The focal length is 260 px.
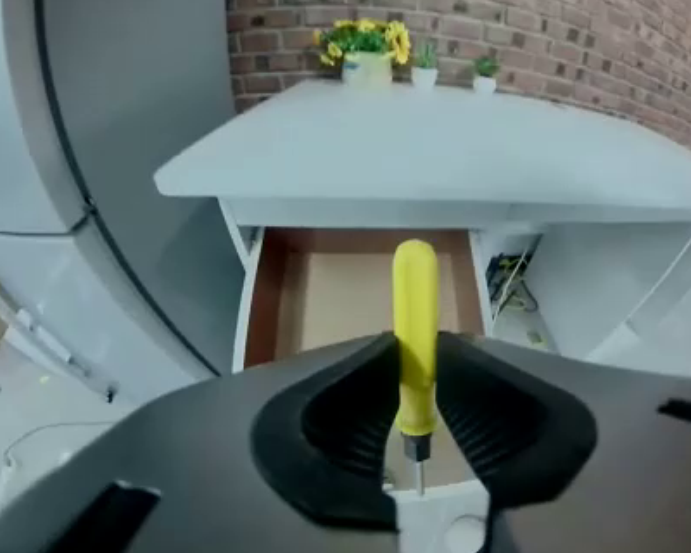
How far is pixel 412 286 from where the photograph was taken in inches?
4.02

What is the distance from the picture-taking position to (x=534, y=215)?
8.28 inches

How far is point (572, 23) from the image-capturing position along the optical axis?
12.56 inches

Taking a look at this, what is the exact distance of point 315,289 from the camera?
420 millimetres

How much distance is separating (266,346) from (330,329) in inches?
3.57

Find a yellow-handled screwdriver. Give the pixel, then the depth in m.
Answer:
(415,329), 0.108 m

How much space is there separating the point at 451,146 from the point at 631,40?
97.7cm

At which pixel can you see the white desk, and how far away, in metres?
(444, 168), 0.196 metres

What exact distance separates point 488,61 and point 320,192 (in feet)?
2.061

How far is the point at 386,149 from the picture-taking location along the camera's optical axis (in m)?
0.224

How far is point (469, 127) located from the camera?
0.914 ft

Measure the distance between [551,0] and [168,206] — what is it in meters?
1.054

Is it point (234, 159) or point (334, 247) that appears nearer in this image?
point (234, 159)

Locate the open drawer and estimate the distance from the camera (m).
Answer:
(360, 299), 0.406 m

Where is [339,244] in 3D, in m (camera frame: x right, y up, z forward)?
(-0.010, 0.051, 0.424)

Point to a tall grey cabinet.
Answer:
[114,30]

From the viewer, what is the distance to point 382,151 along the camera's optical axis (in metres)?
0.223

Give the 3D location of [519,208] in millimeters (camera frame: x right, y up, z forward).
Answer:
(166, 60, 208)

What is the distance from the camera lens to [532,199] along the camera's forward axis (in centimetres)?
16.7

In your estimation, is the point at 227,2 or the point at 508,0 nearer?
the point at 508,0

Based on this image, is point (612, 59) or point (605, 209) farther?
point (612, 59)
